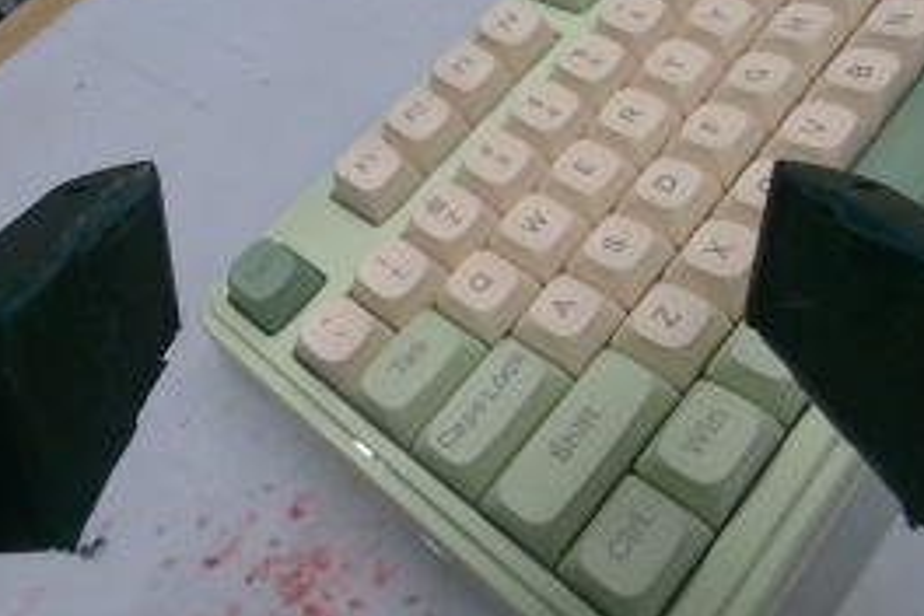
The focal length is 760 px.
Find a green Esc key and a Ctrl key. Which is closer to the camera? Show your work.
Green Esc key: pixel (278, 281), depth ≈ 18.0 cm
Ctrl key: pixel (638, 551), depth ≈ 12.8 cm
Comparison: 12.8 < 18.0
Answer: Ctrl key
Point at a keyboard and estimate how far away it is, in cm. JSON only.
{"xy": [859, 1], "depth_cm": 18.4}
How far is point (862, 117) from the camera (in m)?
0.165
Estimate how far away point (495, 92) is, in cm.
20.1
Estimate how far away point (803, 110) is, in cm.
16.9
